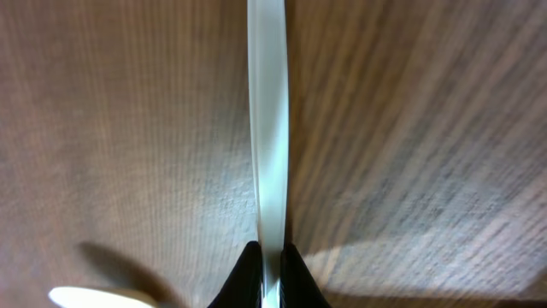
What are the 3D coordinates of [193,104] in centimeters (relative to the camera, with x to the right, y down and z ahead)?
(-2.3, -1.4, 8.1)

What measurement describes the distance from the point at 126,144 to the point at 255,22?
63 mm

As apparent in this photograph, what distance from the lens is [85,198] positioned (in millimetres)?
119

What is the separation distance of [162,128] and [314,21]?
5.6 centimetres

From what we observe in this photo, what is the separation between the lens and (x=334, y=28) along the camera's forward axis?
0.061 m

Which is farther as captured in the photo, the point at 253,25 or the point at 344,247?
the point at 344,247

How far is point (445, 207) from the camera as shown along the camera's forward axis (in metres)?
0.075

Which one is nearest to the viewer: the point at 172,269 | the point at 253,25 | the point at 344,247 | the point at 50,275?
the point at 253,25

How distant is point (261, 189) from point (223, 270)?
5.2 cm

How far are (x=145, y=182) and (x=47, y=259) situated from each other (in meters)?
0.111

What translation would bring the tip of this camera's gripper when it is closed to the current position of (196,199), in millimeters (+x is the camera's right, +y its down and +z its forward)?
(-27, -18, 5)

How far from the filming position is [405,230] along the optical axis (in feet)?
0.269

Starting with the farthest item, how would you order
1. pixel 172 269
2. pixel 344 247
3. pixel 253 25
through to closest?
pixel 172 269
pixel 344 247
pixel 253 25

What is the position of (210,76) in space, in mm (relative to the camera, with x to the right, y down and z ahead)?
(-16, -21, 74)

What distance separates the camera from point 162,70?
7.8cm

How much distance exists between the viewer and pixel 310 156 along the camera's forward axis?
7.9 cm

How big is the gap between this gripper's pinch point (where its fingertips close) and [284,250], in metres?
0.014

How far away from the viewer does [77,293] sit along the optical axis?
130 millimetres

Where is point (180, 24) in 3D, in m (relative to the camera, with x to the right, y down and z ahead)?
(-0.023, -0.033, 0.070)

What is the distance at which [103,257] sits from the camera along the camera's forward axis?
140mm

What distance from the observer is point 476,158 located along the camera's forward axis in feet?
0.220

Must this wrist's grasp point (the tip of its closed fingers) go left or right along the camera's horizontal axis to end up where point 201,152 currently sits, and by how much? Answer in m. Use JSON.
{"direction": "left", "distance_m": 0.022}

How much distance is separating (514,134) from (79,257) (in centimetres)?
18.8

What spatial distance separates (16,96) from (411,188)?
13.6 cm

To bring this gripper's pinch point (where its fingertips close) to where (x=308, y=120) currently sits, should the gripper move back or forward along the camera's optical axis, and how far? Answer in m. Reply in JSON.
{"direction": "back", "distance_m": 0.021}

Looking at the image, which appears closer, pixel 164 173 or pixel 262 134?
pixel 262 134
